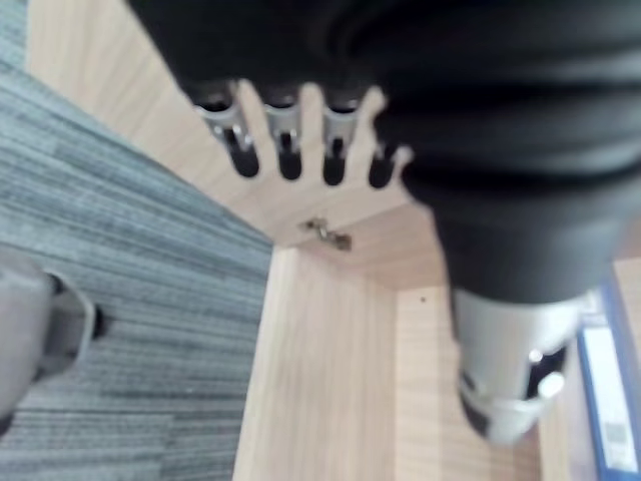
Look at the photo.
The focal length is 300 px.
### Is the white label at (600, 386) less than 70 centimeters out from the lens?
yes

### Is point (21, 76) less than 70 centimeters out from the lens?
yes

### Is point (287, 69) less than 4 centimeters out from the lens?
no

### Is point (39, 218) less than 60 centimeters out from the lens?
yes

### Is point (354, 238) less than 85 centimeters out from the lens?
yes

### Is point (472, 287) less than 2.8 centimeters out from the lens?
no

